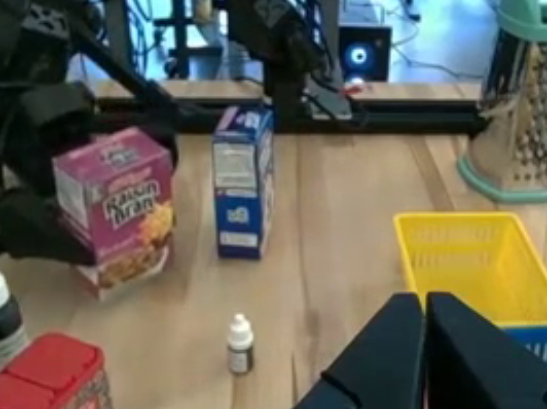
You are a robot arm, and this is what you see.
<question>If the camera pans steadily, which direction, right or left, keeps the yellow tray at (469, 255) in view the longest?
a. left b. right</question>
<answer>b. right</answer>
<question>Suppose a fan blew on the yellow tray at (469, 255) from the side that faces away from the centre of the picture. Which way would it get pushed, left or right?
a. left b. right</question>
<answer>a. left</answer>
